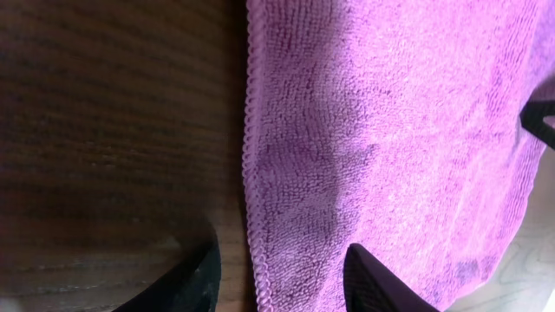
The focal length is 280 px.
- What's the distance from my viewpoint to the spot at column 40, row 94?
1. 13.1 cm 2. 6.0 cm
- 2
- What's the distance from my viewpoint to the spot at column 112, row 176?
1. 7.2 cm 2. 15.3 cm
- 1
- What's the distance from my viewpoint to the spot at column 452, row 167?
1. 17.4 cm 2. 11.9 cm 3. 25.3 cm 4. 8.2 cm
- 1
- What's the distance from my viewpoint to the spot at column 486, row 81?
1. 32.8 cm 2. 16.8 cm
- 2
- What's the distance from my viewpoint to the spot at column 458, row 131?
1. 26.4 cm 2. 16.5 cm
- 2
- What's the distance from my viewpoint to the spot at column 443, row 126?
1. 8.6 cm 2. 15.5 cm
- 2
